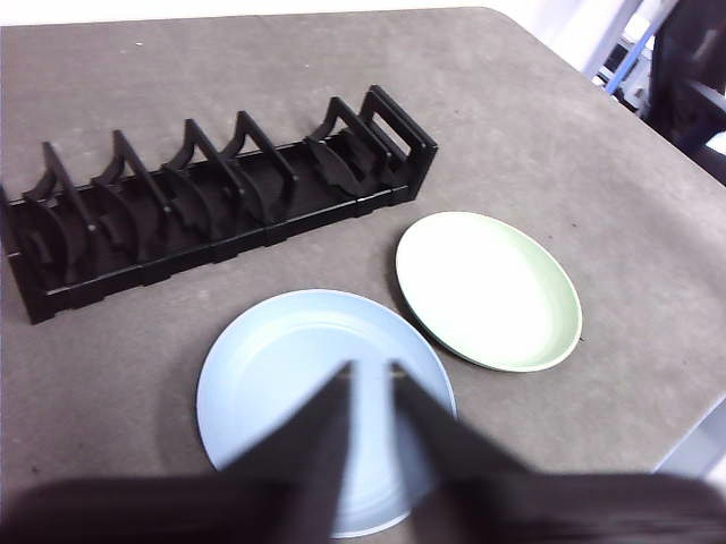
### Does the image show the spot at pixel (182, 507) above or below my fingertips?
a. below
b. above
a.

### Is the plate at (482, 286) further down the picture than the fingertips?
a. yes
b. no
b.

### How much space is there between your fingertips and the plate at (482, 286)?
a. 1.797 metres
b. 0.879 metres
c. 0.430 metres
c.

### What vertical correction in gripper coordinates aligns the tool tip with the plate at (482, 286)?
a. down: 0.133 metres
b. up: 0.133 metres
a.

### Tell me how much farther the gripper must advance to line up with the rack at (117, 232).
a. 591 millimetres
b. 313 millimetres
b.

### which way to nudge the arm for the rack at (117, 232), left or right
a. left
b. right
a.

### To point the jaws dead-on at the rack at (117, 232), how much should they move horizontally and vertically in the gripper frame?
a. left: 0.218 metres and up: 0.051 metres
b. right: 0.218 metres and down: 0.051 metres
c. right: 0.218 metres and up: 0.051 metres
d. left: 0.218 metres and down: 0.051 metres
d.

